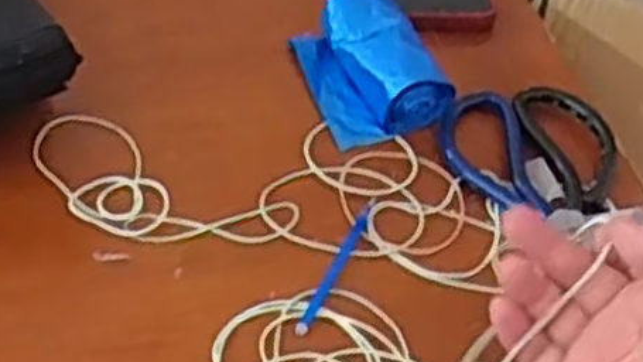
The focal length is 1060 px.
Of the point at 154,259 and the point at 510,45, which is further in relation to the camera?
the point at 510,45

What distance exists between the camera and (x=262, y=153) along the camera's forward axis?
62.7 centimetres

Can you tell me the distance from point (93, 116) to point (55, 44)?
0.247 ft

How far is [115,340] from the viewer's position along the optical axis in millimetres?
523

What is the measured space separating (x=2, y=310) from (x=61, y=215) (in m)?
0.069

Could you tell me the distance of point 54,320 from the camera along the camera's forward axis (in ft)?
1.730

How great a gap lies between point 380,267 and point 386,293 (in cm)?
1.8

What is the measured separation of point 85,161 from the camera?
0.608 metres

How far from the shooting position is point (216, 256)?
0.569 meters

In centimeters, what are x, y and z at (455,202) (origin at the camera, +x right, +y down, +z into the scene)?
(7.8, 1.3, 61.2)

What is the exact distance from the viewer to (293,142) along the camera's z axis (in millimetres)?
636

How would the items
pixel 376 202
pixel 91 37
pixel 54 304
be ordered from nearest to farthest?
1. pixel 54 304
2. pixel 376 202
3. pixel 91 37

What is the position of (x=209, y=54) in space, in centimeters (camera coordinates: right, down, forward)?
(-7.1, -8.0, 68.0)

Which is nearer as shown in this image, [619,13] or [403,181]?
[403,181]

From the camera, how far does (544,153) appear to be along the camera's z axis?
643 mm

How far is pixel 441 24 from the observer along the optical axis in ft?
2.421

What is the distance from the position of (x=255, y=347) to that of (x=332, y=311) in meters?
0.047

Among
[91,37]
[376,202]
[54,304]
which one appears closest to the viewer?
[54,304]

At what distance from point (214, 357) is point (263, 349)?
0.081 ft

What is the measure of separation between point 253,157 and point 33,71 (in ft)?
0.439

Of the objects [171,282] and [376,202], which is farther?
[376,202]

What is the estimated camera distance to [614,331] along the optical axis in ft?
1.478

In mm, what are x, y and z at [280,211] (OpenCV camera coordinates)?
(-23, 17, 596)
